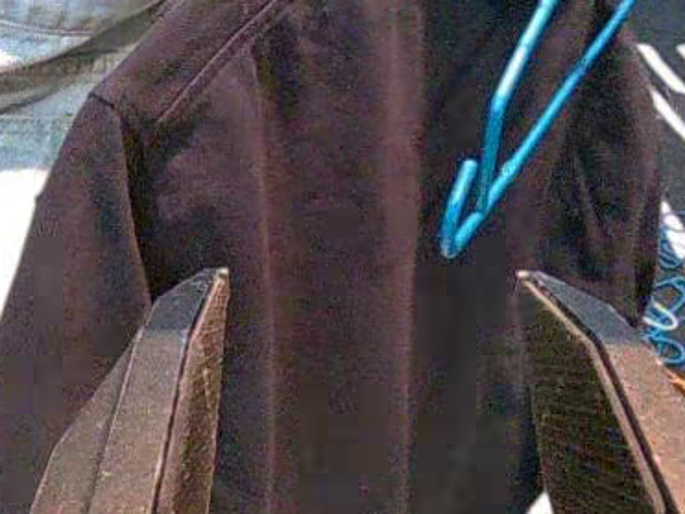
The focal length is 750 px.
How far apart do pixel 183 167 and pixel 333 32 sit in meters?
0.07

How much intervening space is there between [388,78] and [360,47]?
0.02 metres

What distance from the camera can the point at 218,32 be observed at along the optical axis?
0.22 metres

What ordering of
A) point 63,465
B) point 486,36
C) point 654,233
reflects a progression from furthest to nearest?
1. point 654,233
2. point 486,36
3. point 63,465

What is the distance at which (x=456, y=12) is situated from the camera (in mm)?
278

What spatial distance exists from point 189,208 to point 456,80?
12.9 centimetres

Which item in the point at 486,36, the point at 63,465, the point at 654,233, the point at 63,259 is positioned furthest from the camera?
the point at 654,233

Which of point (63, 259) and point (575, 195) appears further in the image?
point (575, 195)

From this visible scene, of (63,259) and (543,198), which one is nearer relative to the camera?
(63,259)

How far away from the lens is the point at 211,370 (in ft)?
0.31

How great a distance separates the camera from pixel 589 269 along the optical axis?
1.274 ft

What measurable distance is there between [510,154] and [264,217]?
0.440 ft

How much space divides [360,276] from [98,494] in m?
0.22

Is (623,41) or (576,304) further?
(623,41)

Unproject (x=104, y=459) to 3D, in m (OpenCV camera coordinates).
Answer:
(-0.023, 0.020, 0.074)

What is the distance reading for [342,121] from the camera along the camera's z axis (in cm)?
25.6

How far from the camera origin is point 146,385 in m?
0.08

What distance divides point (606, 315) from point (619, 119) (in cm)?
28.1

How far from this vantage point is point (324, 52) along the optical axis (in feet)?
0.79

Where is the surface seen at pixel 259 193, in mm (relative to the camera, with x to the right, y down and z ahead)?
(-26, -20, 234)

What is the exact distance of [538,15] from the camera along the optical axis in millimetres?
276

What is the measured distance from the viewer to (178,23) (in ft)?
0.70

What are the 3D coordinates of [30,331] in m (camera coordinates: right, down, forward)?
(-0.090, 0.021, 0.215)
